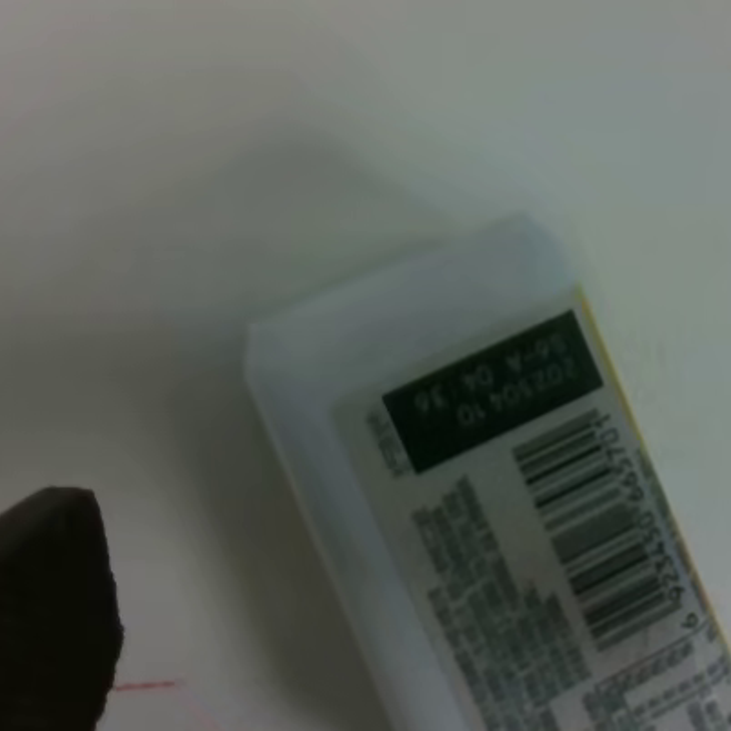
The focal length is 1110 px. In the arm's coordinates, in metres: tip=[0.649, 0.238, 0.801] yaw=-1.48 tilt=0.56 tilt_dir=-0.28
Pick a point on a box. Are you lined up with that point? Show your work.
Box: pixel (504, 548)
Where the gripper would land: (548, 547)
Error right in the picture ≈ -0.005 m
Error up in the picture ≈ 0.000 m
Picture right, in the arm's axes = (cos(yaw), sin(yaw)) = (cos(-1.48), sin(-1.48)) = (0.091, -0.996)
Picture up, in the arm's axes = (-sin(yaw), cos(yaw)) = (0.996, 0.091)
Move = error right * picture right + error up * picture up = -0.005 * (0.091, -0.996) + 0.000 * (0.996, 0.091) = (0.000, 0.005) m
Target = tip + move = (0.649, 0.238) + (0.000, 0.005) = (0.649, 0.243) m
Distance to move = sqrt(0.000^2 + 0.005^2) = 0.005 m
Lined up (within 0.02 m)? 0.005 < 0.02, so yes
